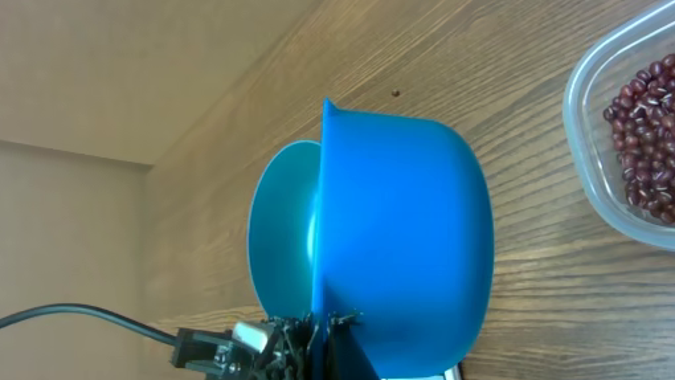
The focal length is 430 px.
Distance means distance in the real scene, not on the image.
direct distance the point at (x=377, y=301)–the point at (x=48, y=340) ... 39.9 inches.
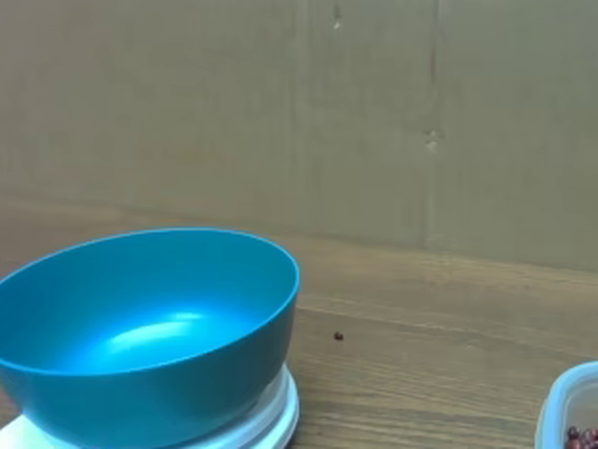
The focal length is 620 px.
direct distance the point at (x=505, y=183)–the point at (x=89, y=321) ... 15.0 inches.
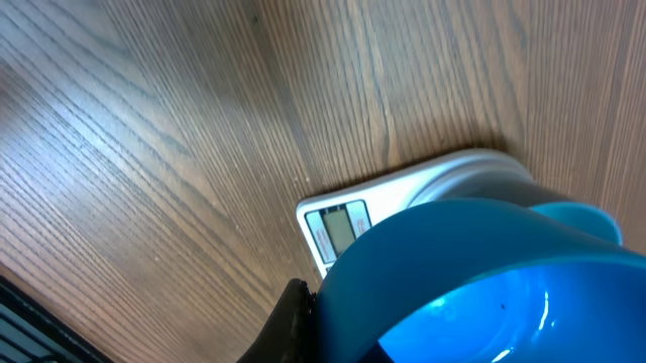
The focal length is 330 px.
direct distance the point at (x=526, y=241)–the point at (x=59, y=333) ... 16.8 inches.
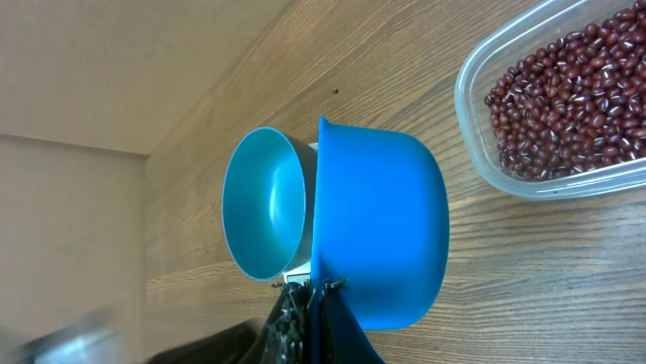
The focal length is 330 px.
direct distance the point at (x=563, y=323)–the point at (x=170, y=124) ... 34.1 inches.
